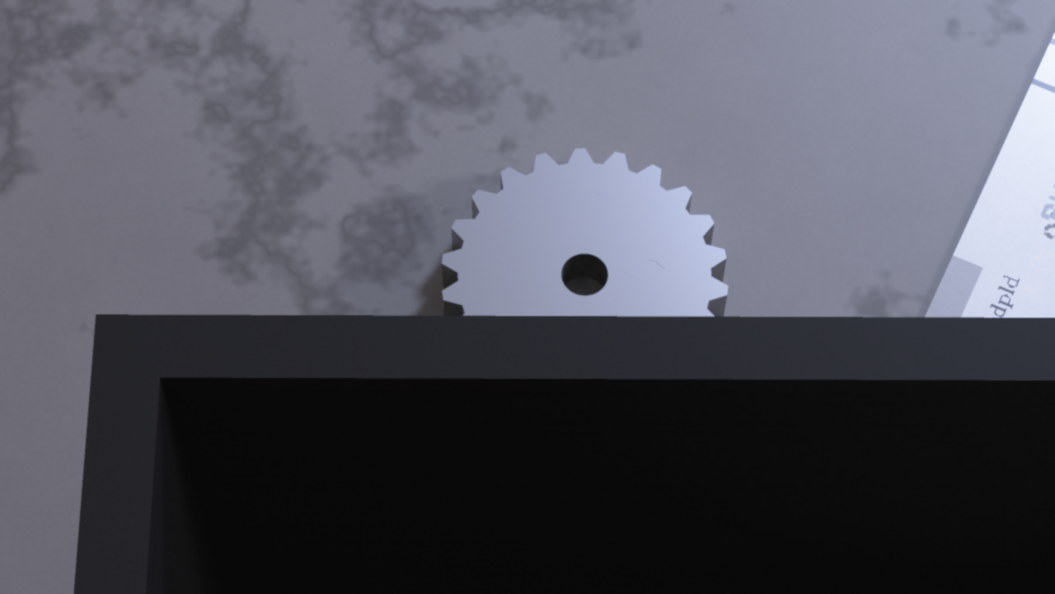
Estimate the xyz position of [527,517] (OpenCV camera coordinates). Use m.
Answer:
(0.000, 0.033, 0.391)

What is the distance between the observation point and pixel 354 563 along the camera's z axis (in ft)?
1.344

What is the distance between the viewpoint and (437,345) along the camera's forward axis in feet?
1.139

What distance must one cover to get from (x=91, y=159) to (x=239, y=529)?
0.402ft

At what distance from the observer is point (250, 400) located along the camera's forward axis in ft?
1.154

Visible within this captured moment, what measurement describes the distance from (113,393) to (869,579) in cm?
13.3

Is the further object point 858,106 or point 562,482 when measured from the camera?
point 858,106

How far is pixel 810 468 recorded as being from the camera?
37.3 cm

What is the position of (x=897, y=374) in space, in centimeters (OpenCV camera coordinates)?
(4.9, 1.0, 34.6)

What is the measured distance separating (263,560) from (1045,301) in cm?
16.0

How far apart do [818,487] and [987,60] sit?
152mm

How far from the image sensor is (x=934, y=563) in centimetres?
40.9

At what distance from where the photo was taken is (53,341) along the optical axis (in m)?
0.479

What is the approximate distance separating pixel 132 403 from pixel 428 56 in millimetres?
175

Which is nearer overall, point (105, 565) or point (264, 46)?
point (105, 565)

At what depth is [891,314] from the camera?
48.2cm

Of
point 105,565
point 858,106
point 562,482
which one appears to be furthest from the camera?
point 858,106

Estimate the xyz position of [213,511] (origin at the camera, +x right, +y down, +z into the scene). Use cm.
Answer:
(-4.6, 3.2, 38.9)

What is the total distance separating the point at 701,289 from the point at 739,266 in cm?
1.6

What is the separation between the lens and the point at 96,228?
1.604ft

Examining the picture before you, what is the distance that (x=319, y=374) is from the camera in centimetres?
34.5

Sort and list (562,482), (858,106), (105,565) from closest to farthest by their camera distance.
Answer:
(105,565) → (562,482) → (858,106)

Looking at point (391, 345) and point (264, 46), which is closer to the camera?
point (391, 345)
